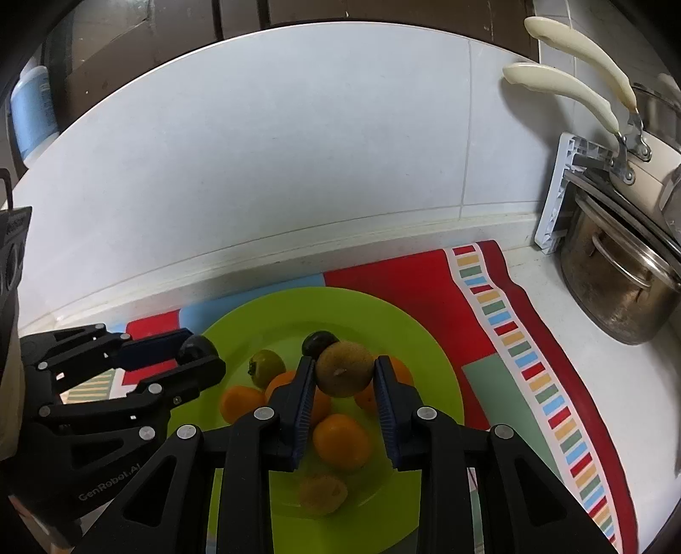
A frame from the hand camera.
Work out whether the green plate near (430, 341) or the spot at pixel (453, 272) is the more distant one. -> spot at pixel (453, 272)
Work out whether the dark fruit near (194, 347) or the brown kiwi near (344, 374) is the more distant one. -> dark fruit
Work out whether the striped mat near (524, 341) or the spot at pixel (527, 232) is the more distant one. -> spot at pixel (527, 232)
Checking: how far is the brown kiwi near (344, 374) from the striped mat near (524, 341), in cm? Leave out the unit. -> 18.5
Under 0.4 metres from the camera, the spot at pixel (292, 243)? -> Yes.
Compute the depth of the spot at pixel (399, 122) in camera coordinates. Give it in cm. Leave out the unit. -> 18.4
